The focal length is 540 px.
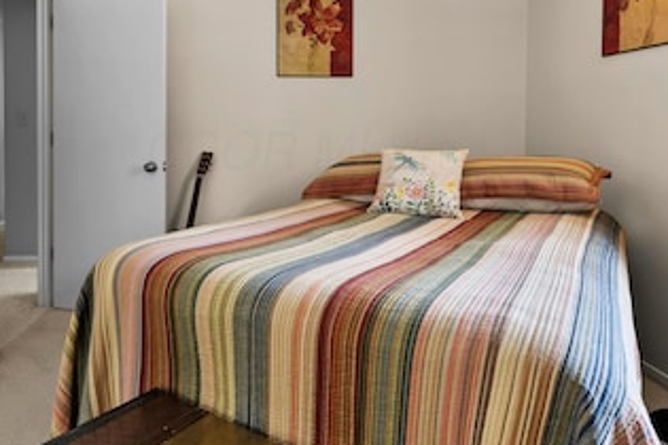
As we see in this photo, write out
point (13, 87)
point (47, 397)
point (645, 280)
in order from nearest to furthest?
point (47, 397)
point (645, 280)
point (13, 87)

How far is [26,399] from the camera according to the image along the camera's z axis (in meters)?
2.16

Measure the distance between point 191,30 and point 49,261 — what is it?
1653mm

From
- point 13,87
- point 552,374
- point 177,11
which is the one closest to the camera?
point 552,374

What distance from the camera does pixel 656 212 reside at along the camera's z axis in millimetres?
2544

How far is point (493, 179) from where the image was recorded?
2613 millimetres

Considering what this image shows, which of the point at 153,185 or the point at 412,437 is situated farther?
the point at 153,185

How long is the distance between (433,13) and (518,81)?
0.70 meters

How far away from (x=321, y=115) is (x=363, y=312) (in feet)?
7.70

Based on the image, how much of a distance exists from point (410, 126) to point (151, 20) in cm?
171

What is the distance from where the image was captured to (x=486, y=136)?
11.6ft

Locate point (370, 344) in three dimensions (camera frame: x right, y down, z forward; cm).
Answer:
(7, 24, 117)

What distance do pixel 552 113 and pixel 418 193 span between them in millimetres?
1252

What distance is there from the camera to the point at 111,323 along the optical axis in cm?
151

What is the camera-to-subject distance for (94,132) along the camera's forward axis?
9.74 feet

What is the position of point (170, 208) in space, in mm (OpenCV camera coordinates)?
(-1059, -103, 3371)

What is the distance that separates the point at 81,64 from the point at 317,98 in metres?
1.43

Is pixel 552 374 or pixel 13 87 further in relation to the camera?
pixel 13 87

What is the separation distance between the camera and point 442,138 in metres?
3.49

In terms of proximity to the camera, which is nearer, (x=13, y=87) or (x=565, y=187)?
(x=565, y=187)

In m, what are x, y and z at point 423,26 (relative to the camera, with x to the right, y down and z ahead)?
(0.55, -1.26, 3.34)

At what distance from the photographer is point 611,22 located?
2.68 m

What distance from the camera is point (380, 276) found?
141 centimetres
